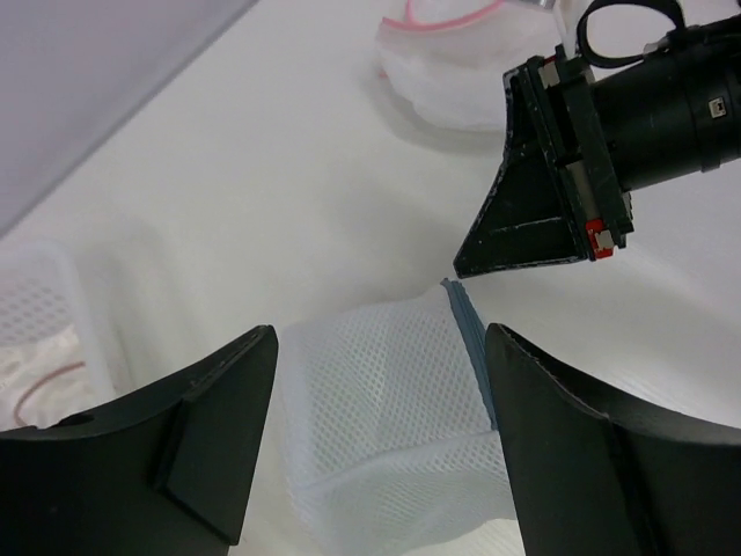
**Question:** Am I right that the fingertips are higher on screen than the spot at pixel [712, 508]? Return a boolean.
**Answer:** true

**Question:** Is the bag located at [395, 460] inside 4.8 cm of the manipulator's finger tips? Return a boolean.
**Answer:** false

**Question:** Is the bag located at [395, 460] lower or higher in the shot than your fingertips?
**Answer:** lower

